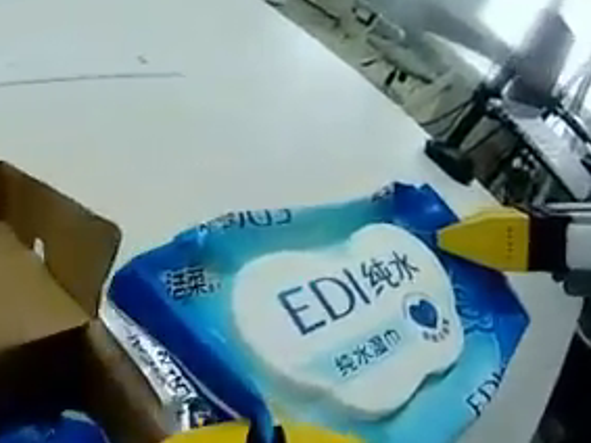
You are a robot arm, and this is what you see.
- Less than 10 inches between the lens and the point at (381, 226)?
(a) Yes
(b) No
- (a)
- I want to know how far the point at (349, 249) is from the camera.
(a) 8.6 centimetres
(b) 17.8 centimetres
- (b)
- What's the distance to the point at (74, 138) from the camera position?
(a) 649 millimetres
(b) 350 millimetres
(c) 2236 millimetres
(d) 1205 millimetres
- (b)
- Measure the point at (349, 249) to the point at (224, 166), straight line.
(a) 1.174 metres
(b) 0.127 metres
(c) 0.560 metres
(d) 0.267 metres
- (d)
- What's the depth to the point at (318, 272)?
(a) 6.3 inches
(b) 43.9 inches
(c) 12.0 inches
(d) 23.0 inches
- (a)
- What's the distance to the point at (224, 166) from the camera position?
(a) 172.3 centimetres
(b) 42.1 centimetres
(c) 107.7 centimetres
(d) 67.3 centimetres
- (b)
